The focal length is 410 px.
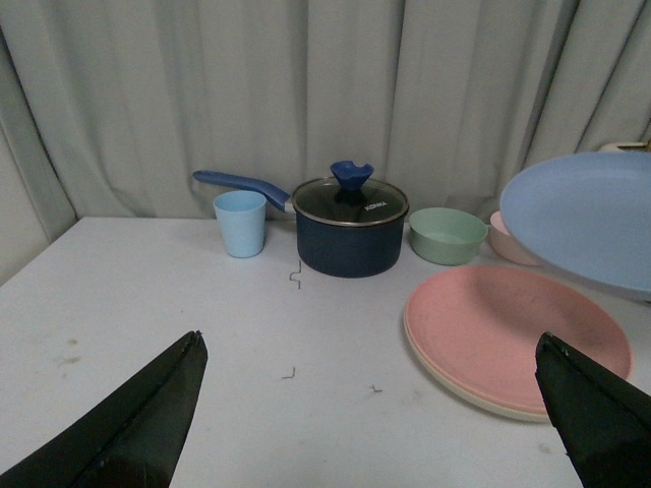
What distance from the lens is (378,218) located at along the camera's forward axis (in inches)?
21.18

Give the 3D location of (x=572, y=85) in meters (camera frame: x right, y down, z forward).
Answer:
(0.351, -0.234, 0.573)

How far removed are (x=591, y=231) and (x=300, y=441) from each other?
0.361 m

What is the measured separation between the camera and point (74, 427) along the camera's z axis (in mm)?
68

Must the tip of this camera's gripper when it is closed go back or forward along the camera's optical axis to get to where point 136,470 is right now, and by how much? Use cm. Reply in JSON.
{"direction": "back", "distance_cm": 2.9}

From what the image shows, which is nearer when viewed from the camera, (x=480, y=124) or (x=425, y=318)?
(x=425, y=318)

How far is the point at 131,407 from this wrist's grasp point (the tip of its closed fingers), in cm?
5.3

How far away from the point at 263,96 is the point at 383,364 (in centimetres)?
40.2

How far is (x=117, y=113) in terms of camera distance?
596mm

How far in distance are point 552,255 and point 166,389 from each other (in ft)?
1.340

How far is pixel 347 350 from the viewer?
1.490ft

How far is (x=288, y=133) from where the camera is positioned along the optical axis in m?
0.611

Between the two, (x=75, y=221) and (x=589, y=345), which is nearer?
(x=589, y=345)

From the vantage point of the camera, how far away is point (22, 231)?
1.946 feet

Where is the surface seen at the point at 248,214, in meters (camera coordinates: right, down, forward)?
(-0.108, -0.051, 0.571)

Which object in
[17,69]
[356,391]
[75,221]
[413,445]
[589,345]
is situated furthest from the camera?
[75,221]

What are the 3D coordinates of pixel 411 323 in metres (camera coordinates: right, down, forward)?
(0.097, 0.083, 0.458)

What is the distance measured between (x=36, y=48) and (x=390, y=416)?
0.635 meters

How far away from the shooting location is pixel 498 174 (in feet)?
2.164

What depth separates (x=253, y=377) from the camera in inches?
16.52

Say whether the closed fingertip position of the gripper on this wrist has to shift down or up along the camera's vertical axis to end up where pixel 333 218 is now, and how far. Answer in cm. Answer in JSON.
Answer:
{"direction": "up", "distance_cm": 6.3}

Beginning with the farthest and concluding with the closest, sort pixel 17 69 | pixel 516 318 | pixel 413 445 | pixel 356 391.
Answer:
pixel 17 69, pixel 516 318, pixel 356 391, pixel 413 445

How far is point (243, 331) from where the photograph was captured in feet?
1.573

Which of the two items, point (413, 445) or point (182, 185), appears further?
point (182, 185)

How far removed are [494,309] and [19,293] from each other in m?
0.618

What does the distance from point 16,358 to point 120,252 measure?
0.217 metres

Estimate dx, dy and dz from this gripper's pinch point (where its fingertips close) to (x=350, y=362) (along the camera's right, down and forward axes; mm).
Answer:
(18, 100, 338)
